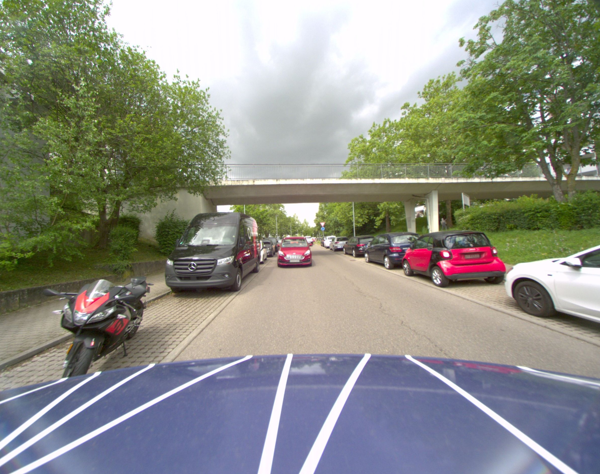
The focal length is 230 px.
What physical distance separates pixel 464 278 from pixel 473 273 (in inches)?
11.4

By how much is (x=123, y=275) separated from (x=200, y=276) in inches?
186

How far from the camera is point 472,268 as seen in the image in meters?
6.25

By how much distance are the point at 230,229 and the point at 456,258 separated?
654cm

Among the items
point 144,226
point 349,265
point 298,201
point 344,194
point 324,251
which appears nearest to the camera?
point 349,265

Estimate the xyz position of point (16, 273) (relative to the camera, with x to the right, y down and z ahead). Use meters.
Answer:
(-8.15, 1.06, 6.24)

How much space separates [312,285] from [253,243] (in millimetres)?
3174

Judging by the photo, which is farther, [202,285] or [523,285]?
[202,285]

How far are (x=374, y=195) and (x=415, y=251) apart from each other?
1241 centimetres

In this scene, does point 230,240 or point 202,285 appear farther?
point 230,240

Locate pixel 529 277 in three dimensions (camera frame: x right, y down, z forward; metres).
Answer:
(4.05, 0.73, 4.26)

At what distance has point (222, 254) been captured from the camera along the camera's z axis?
249 inches

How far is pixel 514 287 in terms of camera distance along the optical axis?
4451mm

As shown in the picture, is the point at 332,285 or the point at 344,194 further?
the point at 344,194

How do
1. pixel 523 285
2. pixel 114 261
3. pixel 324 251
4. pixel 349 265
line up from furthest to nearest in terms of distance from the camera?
pixel 324 251 → pixel 349 265 → pixel 114 261 → pixel 523 285

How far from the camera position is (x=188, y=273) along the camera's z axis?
583cm

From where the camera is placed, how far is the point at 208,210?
59.5 ft

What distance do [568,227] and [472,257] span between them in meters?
6.66

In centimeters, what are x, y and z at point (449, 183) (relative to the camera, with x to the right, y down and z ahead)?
(1190, -425, 1901)

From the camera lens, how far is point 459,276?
621 centimetres

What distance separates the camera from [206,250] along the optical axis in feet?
21.4

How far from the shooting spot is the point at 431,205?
1998 cm

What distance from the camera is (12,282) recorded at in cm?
568
